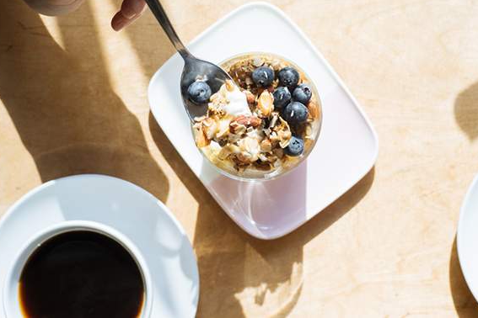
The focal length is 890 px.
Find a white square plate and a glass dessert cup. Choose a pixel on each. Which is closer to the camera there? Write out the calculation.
White square plate: pixel (327, 154), depth ~ 63.9 cm
Glass dessert cup: pixel (260, 118), depth ~ 57.5 cm
Compare the depths: 57.5 < 63.9
Closer: glass dessert cup
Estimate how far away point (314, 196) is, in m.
0.636
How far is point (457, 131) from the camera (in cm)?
65.3
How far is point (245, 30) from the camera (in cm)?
63.9
